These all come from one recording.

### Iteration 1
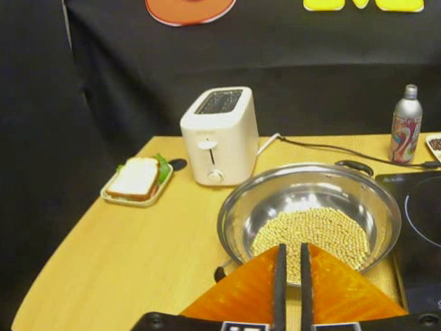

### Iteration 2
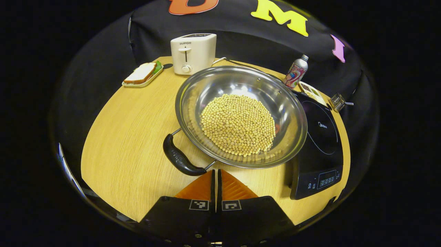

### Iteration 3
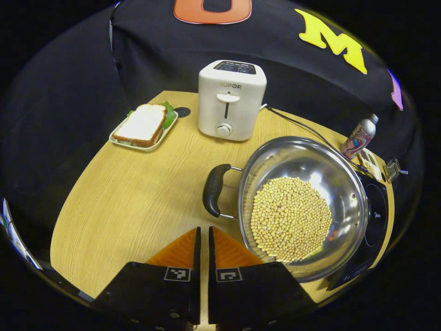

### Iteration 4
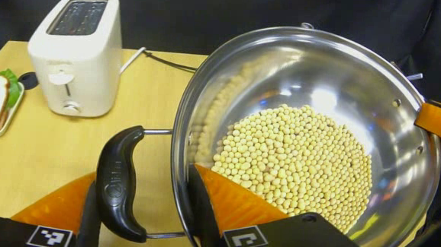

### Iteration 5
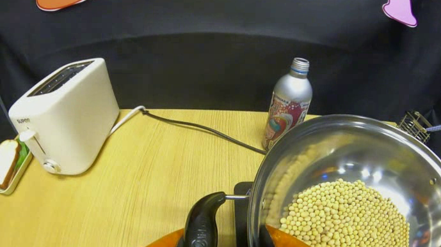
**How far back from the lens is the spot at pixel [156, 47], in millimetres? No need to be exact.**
488

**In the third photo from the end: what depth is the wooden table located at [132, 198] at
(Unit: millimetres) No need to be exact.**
207

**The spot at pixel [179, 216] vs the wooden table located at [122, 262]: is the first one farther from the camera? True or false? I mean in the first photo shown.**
True

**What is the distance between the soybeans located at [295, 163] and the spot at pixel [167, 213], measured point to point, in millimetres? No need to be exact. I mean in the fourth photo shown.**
195

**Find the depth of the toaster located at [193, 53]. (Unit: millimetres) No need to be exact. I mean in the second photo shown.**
242

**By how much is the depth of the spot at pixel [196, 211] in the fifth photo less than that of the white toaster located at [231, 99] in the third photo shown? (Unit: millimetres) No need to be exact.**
91

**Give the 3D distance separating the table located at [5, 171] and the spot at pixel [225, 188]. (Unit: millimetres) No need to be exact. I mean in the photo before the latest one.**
343

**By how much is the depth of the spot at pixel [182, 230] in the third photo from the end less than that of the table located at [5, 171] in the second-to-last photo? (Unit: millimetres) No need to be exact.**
70

